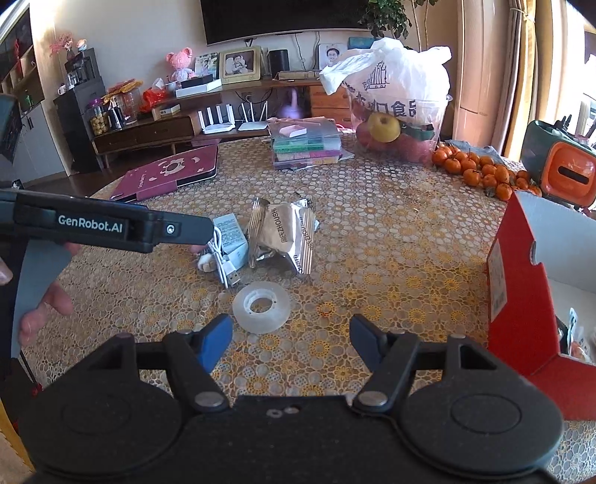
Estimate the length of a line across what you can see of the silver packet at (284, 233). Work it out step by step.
True size ≈ 8.3 cm
Edges: (247, 229), (312, 237)
Size in pixels = √((312 − 247)² + (237 − 229)²) = 65 px
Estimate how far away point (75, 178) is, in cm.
223.5
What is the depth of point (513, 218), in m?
0.225
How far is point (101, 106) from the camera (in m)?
1.768
